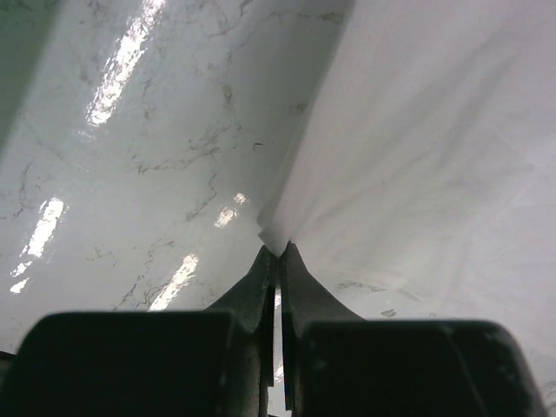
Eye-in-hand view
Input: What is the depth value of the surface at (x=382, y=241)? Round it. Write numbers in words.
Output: nineteen centimetres
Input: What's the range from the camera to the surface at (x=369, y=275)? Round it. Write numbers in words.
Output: twenty centimetres
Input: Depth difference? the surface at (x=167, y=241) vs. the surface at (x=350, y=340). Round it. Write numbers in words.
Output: fourteen centimetres
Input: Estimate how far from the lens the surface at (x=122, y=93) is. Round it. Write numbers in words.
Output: thirteen centimetres
